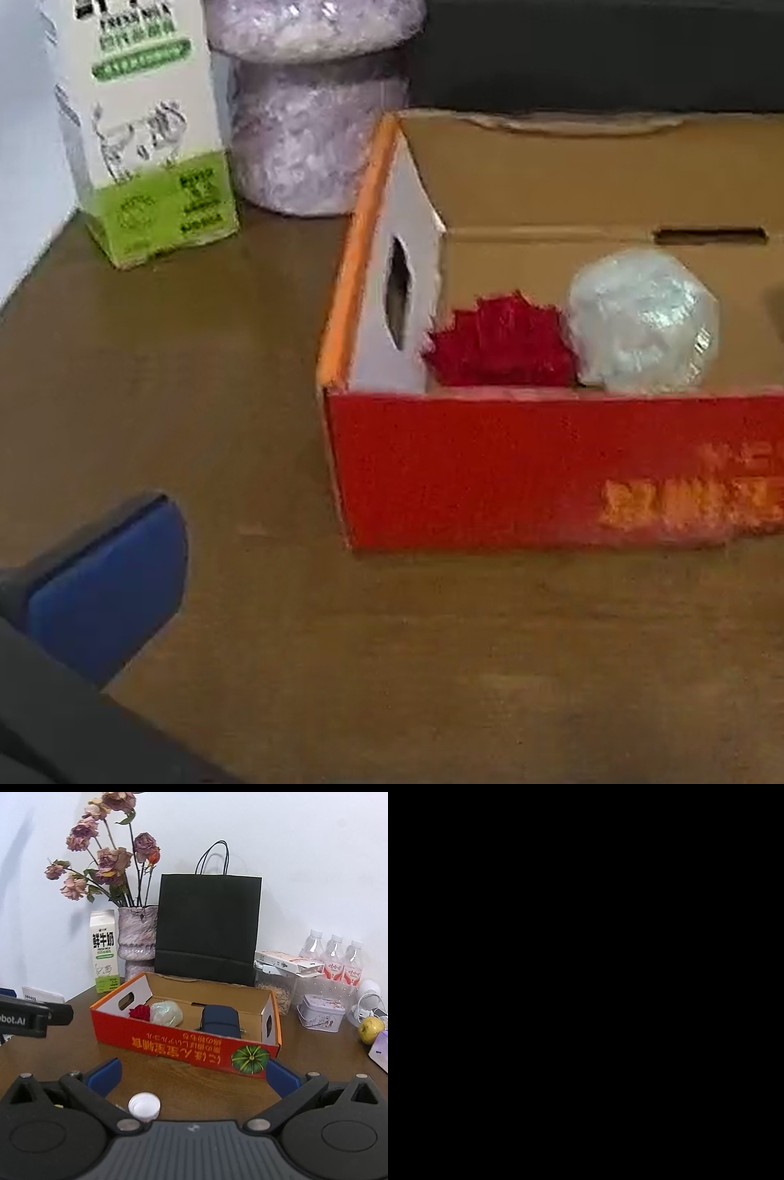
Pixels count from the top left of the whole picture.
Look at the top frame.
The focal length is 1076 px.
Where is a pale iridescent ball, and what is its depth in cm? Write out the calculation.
Pixel: (644, 316)
Edge pixels: (566, 323), (720, 316)
Apparent size = √((720 − 566)² + (323 − 316)²) = 154 px
Actual size ≈ 5.9 cm
Depth = focal length × actual size / apparent size = 1076 × 5.9 / 154 = 41.2 cm
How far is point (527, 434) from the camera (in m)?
0.330
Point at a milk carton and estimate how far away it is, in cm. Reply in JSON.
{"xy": [127, 29], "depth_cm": 48.5}
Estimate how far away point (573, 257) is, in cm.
53.8
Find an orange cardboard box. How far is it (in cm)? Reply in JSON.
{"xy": [765, 467], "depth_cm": 34.0}
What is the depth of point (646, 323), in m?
0.399
